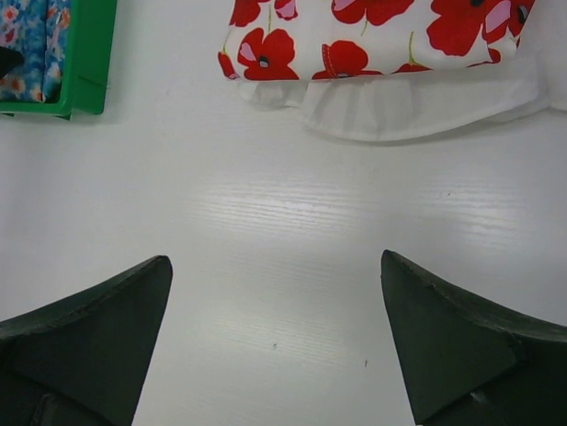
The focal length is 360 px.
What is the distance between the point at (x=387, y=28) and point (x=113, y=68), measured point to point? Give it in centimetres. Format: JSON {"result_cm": 36.8}
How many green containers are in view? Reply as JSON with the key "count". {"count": 1}
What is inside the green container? Blue floral fabric
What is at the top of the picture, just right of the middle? White cloth with red flowers
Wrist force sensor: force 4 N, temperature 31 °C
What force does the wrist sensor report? 4 N
